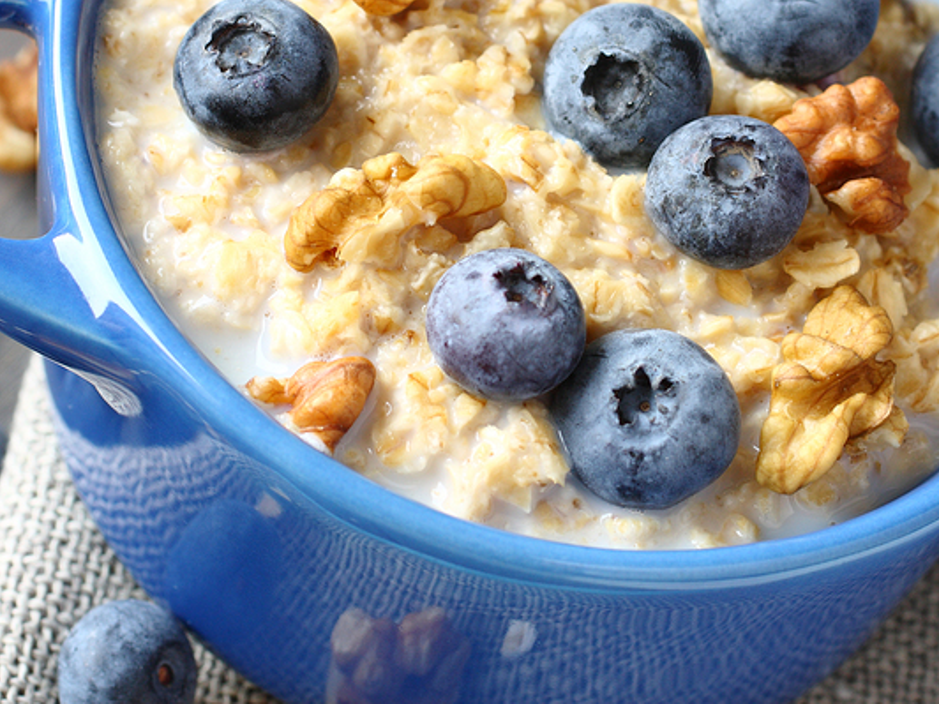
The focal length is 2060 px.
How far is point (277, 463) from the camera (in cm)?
17.0
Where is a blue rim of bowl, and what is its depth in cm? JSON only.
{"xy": [417, 517], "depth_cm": 16.8}
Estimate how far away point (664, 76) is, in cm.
19.0
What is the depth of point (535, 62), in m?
0.199
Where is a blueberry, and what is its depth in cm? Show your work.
Position in the image: (646, 419)
Endpoints: (553, 392), (736, 447)
Span in the image = √((736 - 553)² + (447 - 392)²) = 191 px
True span ≈ 1.6 cm
Distance from the camera = focal length · true span / span in the image = 2060 · 1.6 / 191 = 17.3 cm
